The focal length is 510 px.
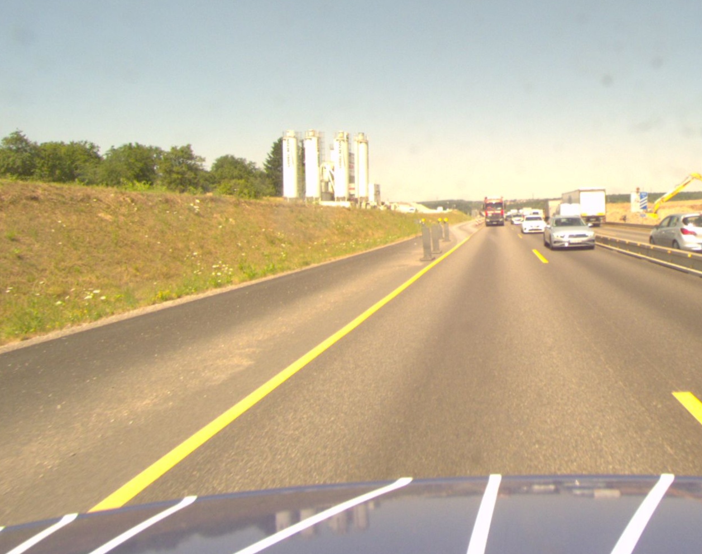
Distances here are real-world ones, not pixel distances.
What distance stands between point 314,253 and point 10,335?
17.3m

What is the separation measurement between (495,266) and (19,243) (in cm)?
1249

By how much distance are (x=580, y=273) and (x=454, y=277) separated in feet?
11.3

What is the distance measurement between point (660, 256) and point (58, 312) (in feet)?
47.5

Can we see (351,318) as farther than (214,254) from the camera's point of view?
No

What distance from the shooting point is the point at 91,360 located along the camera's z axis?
7949 millimetres

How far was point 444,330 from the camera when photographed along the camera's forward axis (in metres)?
7.58

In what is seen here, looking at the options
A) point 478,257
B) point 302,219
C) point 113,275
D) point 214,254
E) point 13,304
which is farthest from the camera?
point 302,219

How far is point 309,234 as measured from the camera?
105ft

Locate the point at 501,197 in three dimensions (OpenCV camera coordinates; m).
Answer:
(20.71, -10.68, 66.55)

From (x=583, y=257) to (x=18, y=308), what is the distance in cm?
1513

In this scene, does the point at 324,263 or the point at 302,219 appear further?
the point at 302,219

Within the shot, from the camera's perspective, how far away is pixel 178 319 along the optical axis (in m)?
10.6

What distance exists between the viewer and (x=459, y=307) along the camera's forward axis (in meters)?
9.26

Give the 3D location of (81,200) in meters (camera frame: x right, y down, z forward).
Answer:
(-8.25, -2.64, 19.55)

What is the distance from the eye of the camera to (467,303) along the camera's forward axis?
9.59 meters

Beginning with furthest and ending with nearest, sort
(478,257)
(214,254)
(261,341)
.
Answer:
(214,254) → (478,257) → (261,341)

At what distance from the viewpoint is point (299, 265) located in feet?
68.9

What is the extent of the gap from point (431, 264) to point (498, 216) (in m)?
50.0

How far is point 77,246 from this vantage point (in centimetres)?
1663

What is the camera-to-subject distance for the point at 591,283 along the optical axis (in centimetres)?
1086

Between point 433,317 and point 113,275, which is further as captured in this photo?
point 113,275

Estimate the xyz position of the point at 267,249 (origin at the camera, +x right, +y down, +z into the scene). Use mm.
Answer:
(-3385, -1314, 25219)
